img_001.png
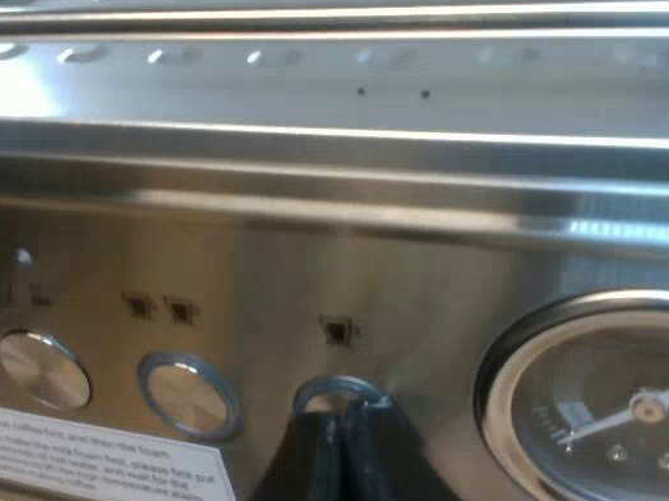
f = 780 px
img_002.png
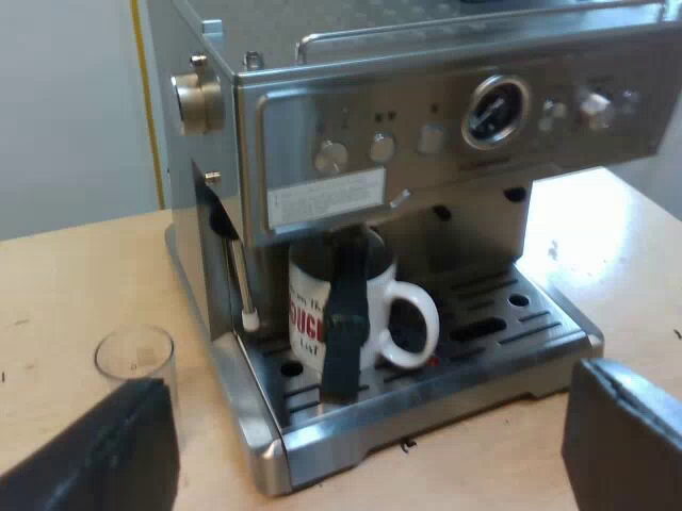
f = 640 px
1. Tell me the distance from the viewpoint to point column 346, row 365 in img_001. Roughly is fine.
Approximately 5 inches.
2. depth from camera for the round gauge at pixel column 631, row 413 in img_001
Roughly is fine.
Approximately 4 inches.
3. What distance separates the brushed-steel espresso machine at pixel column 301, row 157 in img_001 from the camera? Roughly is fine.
Approximately 4 inches.
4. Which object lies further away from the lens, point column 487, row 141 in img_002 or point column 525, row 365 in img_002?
Point column 525, row 365 in img_002.
